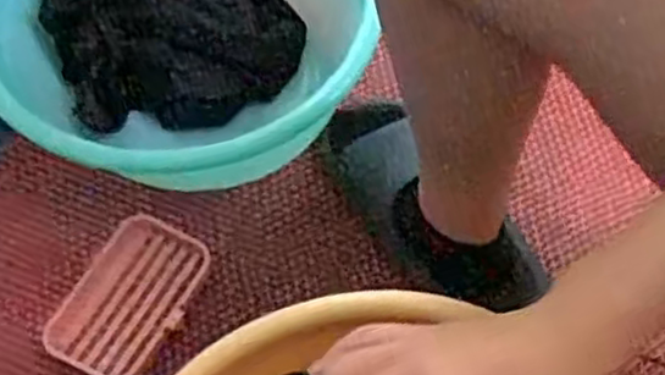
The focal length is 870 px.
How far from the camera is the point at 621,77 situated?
0.475 metres

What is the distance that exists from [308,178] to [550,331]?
427 millimetres

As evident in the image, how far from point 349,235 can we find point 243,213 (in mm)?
93

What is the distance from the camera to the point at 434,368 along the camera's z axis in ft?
1.186

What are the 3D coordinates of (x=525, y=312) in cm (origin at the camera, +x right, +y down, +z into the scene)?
(8.5, 5.5, 37.2)

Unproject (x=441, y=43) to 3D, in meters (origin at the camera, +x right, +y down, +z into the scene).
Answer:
(0.061, -0.080, 0.482)

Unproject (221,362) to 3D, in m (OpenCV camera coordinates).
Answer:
(-0.072, 0.117, 0.595)

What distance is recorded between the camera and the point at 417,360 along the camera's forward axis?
0.366 metres

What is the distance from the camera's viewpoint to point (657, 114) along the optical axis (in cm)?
48.0

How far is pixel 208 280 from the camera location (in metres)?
0.760

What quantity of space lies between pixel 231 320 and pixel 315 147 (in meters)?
0.166

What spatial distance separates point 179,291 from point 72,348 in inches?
3.62

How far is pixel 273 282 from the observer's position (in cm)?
76.5

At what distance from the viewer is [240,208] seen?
76.8cm

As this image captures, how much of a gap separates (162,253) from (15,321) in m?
0.167

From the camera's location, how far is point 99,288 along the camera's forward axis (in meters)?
0.736

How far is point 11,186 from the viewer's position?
31.80 inches
